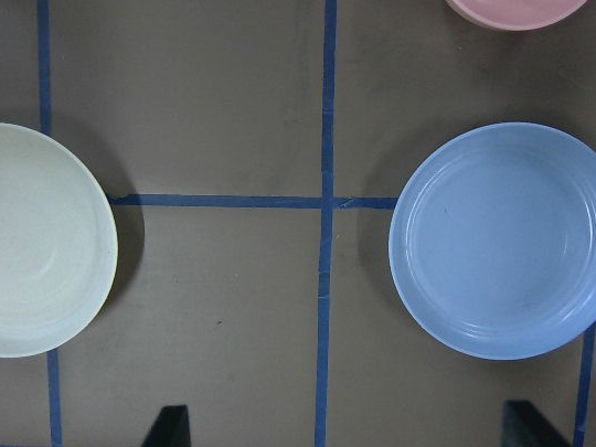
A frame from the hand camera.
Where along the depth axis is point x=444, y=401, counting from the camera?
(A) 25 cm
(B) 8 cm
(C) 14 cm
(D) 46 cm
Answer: D
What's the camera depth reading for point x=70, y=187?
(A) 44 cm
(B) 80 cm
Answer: A
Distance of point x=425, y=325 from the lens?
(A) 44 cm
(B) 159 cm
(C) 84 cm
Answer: A
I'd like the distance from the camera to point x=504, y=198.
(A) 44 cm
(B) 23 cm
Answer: A
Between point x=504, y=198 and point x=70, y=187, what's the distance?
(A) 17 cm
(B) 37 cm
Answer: B
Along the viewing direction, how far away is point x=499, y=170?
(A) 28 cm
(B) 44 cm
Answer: B
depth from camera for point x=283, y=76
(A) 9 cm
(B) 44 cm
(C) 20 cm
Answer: B
